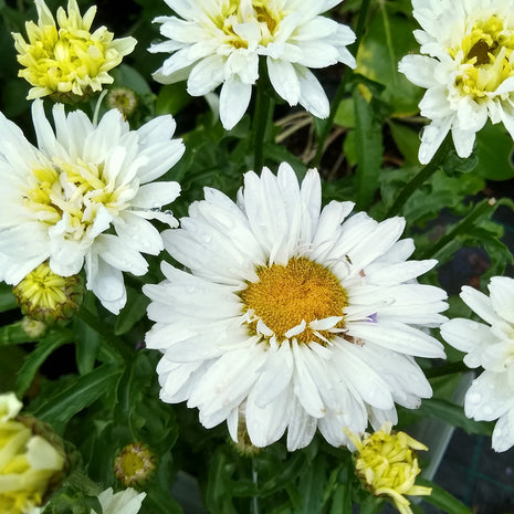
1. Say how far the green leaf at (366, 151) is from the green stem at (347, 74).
The vector from the green leaf at (366, 151) to the green stem at (347, 74) has a length of 4.0cm.
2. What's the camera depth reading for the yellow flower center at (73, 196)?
In this image, the depth of the yellow flower center at (73, 196) is roughly 31.1cm.
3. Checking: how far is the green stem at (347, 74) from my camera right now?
Along the camera's viewing axis, the green stem at (347, 74) is 40.6cm out.
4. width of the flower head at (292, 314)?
For the flower head at (292, 314), the width is 9.5cm.
